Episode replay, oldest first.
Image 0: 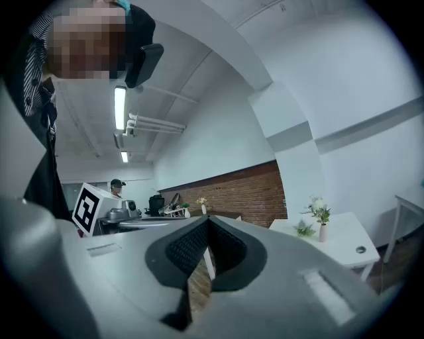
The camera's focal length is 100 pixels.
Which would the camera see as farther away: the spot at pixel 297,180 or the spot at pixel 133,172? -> the spot at pixel 133,172
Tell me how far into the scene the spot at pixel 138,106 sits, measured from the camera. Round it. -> around 1.6 m
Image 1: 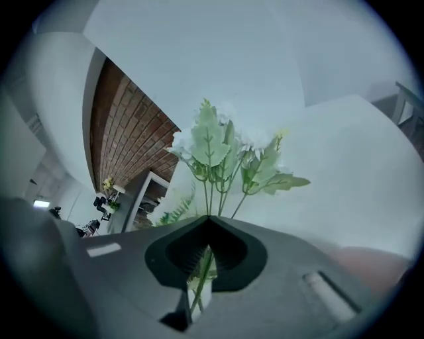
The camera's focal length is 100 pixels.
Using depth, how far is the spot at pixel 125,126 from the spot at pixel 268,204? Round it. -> around 0.9 m
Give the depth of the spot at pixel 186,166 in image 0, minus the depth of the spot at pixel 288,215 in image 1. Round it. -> 2.1 m
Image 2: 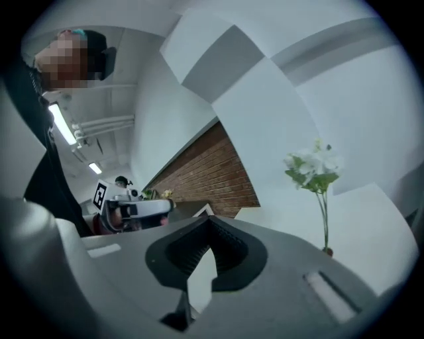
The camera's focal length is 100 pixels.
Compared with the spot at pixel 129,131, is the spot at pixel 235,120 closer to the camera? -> yes
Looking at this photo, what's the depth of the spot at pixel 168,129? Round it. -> around 1.0 m
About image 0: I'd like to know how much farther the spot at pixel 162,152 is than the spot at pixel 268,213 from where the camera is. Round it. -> around 2.3 m
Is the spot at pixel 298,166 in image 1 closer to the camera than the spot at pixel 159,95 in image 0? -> yes
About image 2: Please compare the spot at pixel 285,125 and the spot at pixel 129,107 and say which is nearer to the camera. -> the spot at pixel 285,125
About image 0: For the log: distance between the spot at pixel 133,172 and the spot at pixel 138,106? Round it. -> around 3.4 m
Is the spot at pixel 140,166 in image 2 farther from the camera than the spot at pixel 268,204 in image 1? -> yes
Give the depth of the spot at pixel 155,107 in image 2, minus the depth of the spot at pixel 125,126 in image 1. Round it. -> 0.5 m
